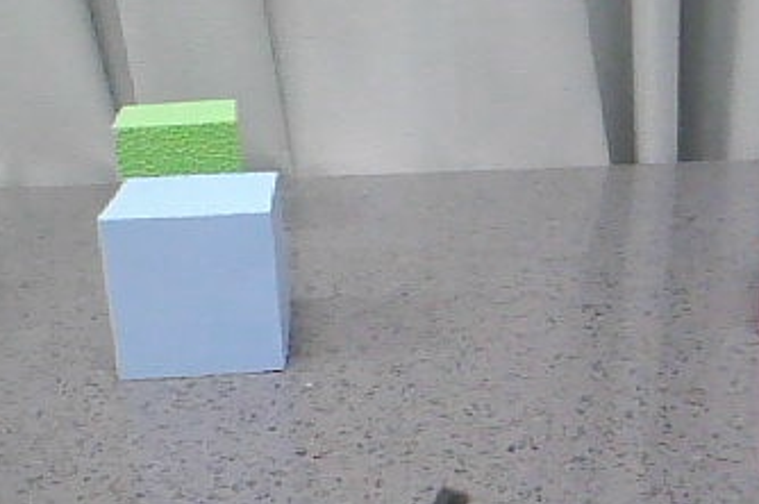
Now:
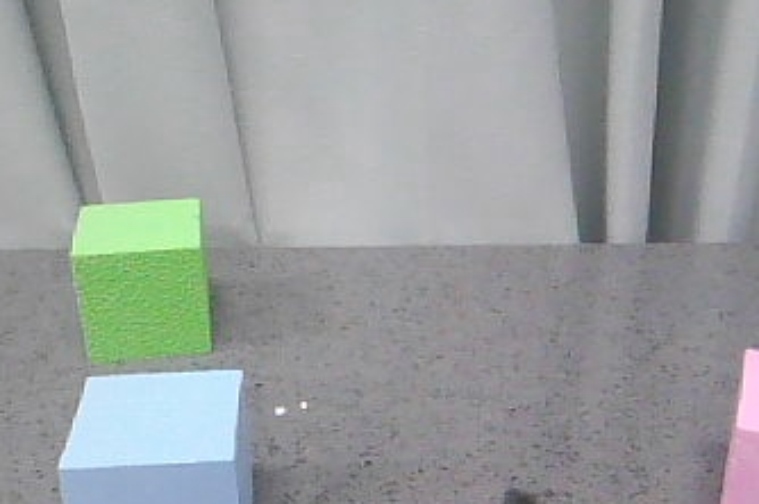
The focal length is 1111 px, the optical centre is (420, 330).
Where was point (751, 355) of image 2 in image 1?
out of view
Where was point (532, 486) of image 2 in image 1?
[571, 302]
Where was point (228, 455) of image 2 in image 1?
[265, 212]
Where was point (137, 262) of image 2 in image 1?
[176, 135]
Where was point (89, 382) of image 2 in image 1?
[129, 180]
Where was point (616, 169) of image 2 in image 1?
[644, 89]
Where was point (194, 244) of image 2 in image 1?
[230, 121]
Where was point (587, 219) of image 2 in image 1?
[618, 147]
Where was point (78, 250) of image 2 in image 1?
[118, 128]
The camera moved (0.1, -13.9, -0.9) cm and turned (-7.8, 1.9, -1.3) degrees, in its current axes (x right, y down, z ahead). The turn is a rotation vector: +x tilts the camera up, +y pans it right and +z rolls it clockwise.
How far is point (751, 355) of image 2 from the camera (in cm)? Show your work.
Same point in image 1: out of view, so can't triangulate
Depth by eye: about 44.6 cm
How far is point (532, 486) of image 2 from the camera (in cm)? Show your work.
Same point in image 1: (571, 302)
Lens distortion: small
Corrected for the turn = (571, 302) rotated by (7.8, -1.9, 1.3) degrees = (538, 153)
Parallax in y = 153 - 486 = -333 px
Pixels from centre = 153 - 330 = -177 px
Depth = (focal length * move down - pixels from centre * move ahead) / parallax = (1111 * (-13.9) - (-177) * (-0.9)) / (-333) = (-15442.9 - 159.3) / (-333) = -15602.2 / (-333) = 46.9 cm
